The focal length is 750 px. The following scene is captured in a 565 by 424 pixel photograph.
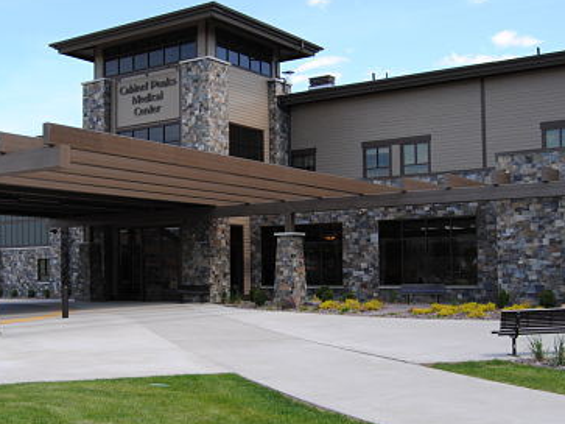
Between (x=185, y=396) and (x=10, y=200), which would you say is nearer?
(x=185, y=396)

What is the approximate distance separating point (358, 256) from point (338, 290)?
1.86 m

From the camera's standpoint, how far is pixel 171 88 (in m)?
33.7

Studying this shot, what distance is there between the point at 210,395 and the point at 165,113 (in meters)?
25.6

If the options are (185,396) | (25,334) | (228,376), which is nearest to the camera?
(185,396)

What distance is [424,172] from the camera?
3315 cm

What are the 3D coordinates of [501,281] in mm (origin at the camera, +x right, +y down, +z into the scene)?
(7571, 2429, 26631)

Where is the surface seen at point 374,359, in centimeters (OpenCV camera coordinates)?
(160, 259, 1320)

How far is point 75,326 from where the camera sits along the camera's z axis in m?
20.3

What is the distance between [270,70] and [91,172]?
61.2 ft

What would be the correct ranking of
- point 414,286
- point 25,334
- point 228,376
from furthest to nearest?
1. point 414,286
2. point 25,334
3. point 228,376

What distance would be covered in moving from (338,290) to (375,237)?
2955 mm

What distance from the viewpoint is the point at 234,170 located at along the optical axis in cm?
2219

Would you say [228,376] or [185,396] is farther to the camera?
[228,376]

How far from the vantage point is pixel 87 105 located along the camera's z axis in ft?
118

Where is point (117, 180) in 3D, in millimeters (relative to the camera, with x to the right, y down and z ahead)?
(-4892, -950, 22036)

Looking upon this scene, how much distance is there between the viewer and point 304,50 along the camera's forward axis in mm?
37880

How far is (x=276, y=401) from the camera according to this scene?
916cm

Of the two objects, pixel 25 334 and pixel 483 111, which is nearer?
pixel 25 334

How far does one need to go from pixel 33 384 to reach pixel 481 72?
25745 millimetres

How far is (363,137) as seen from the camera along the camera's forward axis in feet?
114

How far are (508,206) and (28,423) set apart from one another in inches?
878

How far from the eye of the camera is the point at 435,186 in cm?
2849
